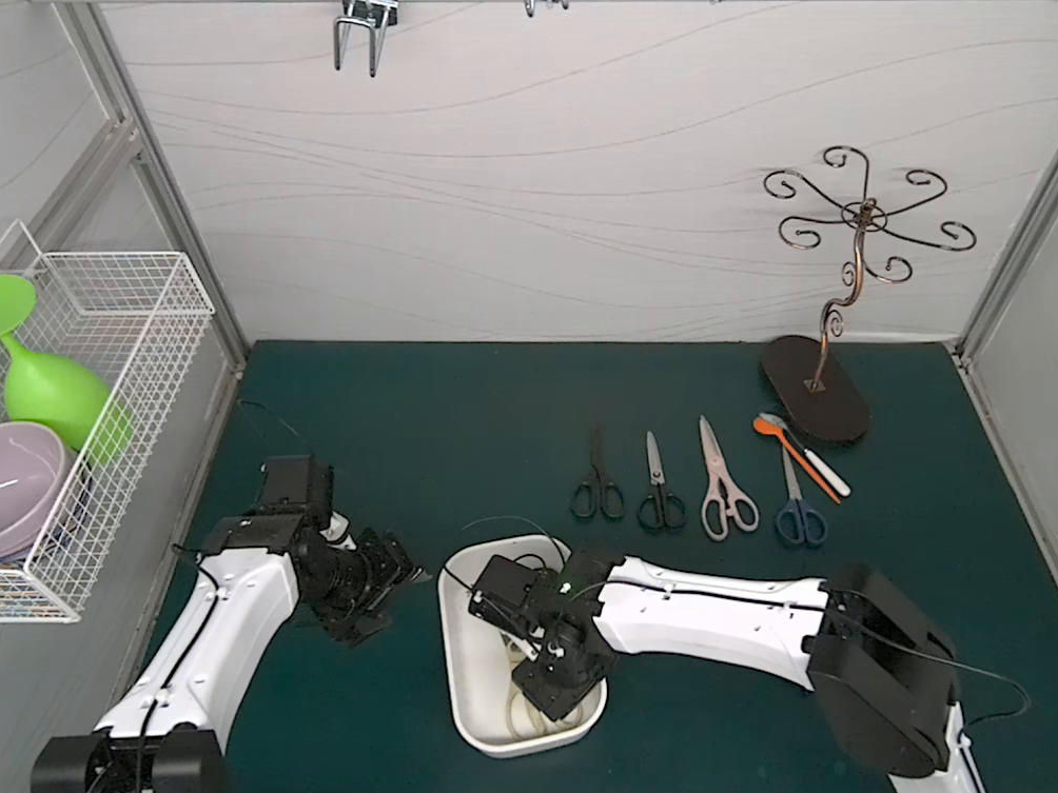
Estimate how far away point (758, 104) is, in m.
0.97
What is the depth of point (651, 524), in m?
1.04
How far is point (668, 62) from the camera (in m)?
0.91
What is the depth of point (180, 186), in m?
1.04
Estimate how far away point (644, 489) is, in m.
1.07
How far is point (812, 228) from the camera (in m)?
0.91
